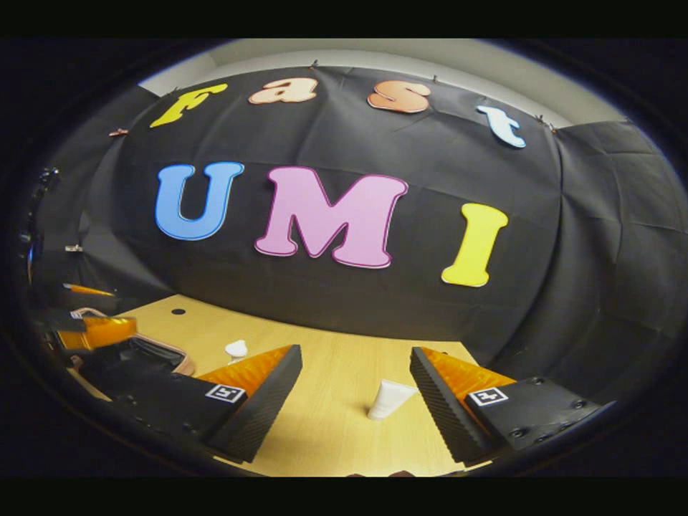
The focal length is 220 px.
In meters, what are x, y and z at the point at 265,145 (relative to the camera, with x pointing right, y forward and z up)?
(-0.231, 0.511, 0.379)

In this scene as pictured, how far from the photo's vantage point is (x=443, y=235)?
1.840 feet

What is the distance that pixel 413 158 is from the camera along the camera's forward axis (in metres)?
0.511

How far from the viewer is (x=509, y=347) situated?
661mm

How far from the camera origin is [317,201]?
54.8 centimetres

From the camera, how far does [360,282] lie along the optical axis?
2.008ft

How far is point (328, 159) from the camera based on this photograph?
1.707ft

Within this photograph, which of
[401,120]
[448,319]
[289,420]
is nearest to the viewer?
[289,420]

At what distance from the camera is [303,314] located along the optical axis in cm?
65.8

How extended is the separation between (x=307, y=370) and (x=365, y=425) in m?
0.224

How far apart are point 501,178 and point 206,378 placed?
80.7cm

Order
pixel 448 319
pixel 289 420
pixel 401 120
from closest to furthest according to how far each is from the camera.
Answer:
pixel 289 420 < pixel 401 120 < pixel 448 319

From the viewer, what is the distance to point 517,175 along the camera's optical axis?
0.487m

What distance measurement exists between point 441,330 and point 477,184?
561 mm

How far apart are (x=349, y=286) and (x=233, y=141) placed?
2.109 ft

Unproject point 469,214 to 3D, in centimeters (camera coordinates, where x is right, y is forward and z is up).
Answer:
(36.0, 53.8, 15.1)

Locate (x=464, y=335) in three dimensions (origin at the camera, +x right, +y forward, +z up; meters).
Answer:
(0.442, 0.654, -0.312)

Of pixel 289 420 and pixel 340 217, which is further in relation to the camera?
pixel 340 217

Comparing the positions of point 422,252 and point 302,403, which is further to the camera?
point 422,252

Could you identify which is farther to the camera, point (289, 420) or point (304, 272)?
point (304, 272)

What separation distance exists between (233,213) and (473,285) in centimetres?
78.1

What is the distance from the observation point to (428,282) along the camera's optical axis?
0.601 metres

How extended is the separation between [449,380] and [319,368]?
0.490 m
